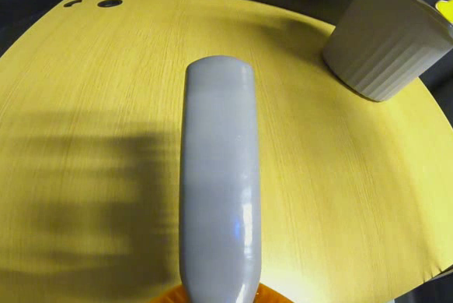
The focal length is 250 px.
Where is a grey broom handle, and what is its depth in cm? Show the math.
Pixel: (220, 189)
Opposite edges: (180, 251), (260, 251)
Apparent size = 260 - 180 = 80 px
Real size: about 3.3 cm
Depth = focal length * real size / apparent size = 250 * 3.3 / 80 = 10.3 cm
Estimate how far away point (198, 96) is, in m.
0.11
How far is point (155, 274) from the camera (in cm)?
13.6
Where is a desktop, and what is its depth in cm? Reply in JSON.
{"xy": [53, 119], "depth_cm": 16.0}
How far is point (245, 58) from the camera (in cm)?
24.5
